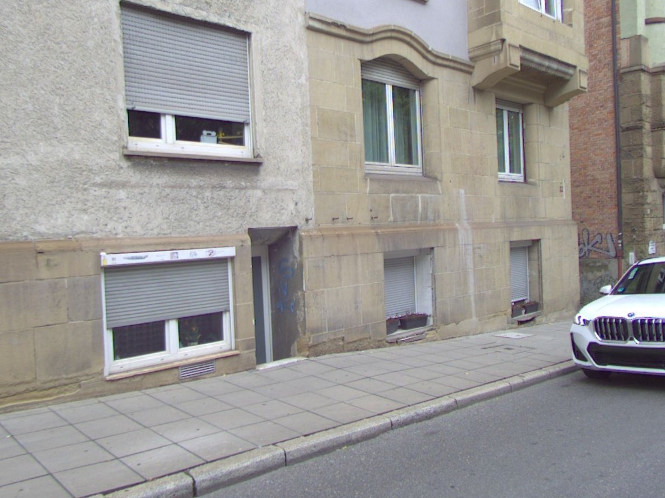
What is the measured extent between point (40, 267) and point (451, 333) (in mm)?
7322

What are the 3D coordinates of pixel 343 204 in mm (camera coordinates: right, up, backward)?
(163, 663, -8645)

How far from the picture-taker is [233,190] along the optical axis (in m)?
7.14

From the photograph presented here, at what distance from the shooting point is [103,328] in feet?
19.1

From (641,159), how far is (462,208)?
395 inches

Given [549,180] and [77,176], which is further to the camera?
[549,180]

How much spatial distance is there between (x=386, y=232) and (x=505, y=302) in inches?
157

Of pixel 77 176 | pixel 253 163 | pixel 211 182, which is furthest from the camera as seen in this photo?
pixel 253 163

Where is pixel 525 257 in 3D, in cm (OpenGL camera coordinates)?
(435, -19, -1319)

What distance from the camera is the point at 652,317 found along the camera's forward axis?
6982 mm

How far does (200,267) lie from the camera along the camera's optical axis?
6.81 meters

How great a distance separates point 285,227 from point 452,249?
383 cm

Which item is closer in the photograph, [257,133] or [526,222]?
[257,133]

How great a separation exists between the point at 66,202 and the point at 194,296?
186cm

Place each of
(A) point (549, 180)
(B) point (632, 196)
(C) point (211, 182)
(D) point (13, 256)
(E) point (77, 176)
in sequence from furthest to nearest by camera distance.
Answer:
(B) point (632, 196) → (A) point (549, 180) → (C) point (211, 182) → (E) point (77, 176) → (D) point (13, 256)

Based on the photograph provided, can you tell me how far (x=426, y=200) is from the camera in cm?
1017

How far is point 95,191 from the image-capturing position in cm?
588

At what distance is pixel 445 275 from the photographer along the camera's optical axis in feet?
34.1

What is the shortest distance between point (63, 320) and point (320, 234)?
3.80 meters

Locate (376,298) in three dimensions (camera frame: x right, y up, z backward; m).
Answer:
(0.69, -0.76, -9.04)

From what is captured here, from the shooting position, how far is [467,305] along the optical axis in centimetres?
1089

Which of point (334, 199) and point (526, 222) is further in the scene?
point (526, 222)

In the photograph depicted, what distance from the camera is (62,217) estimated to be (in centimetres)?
564
